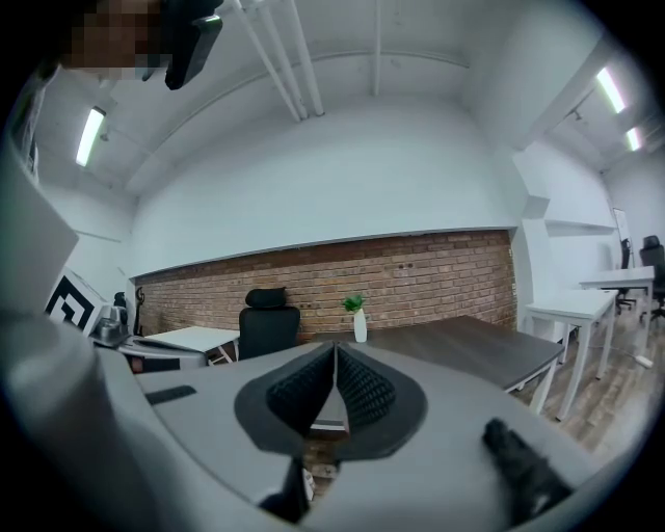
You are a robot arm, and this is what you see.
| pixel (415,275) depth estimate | 111 cm. |
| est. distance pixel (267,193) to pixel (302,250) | 59 cm. |
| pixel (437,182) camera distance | 102 cm. |
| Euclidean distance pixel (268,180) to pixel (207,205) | 78 cm. |
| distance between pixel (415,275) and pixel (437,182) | 77 cm. |
